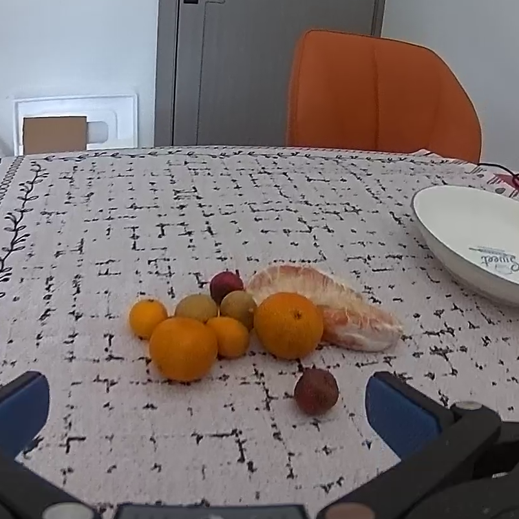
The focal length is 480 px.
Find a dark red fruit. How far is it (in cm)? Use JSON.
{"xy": [317, 394], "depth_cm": 24.7}
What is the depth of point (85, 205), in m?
0.46
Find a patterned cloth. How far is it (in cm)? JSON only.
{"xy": [33, 280], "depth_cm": 33.5}
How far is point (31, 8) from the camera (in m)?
1.46
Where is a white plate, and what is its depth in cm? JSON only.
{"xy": [500, 245], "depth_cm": 43.0}
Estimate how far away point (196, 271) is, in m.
0.36
